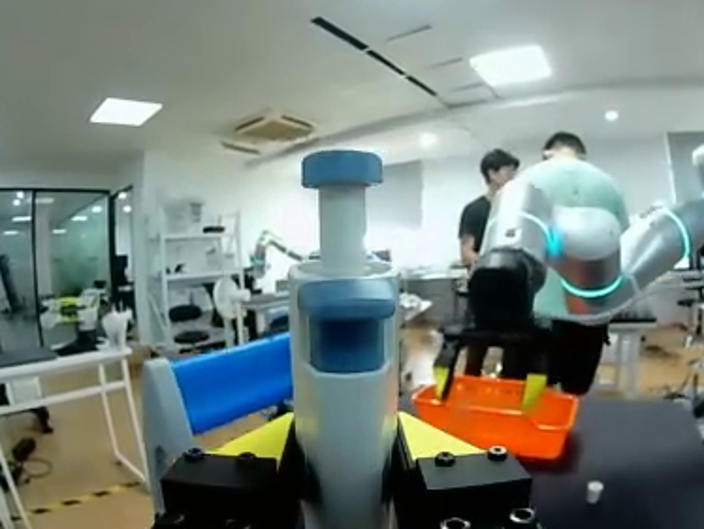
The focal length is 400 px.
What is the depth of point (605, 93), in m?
2.953
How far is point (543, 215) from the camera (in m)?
0.533
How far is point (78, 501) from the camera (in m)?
1.395
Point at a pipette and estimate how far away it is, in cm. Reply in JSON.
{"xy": [343, 398], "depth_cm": 8.7}
